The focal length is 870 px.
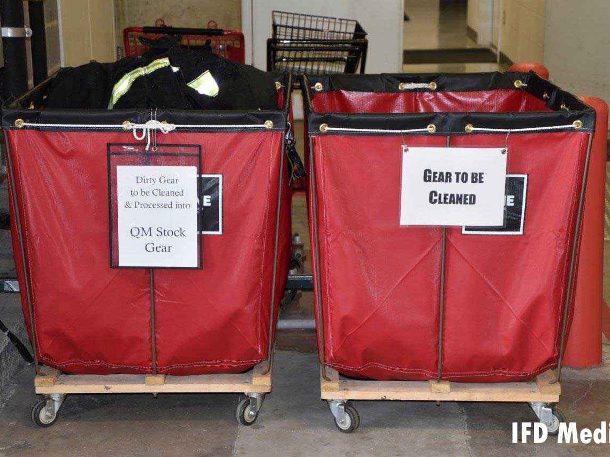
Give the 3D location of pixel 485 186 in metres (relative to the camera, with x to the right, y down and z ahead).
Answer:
(0.59, -0.14, 2.83)

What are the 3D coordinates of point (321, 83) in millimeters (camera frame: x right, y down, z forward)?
(75, -643, 3852)

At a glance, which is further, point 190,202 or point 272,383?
point 272,383

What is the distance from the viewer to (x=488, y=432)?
3123 millimetres

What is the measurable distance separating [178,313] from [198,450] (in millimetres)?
478

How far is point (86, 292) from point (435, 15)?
50.2 feet

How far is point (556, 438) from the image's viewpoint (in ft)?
10.1

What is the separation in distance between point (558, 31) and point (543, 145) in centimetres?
574

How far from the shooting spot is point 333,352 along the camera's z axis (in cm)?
304

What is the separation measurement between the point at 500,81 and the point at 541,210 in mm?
1130

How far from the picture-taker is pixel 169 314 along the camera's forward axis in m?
3.00

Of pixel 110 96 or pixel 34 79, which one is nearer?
pixel 110 96

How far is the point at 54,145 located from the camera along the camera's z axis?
2859 millimetres

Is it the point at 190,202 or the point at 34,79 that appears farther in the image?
the point at 34,79

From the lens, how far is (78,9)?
6.04 meters

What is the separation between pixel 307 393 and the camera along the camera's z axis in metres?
3.43

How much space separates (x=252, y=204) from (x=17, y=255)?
2.83 feet

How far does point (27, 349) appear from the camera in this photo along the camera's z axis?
11.6 ft

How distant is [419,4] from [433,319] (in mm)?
17412

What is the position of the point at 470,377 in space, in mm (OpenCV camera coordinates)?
(577, 518, 3027)

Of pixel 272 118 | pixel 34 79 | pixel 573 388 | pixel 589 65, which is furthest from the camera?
pixel 589 65

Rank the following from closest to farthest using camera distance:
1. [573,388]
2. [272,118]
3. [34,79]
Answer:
[272,118]
[573,388]
[34,79]

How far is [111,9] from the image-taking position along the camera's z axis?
285 inches
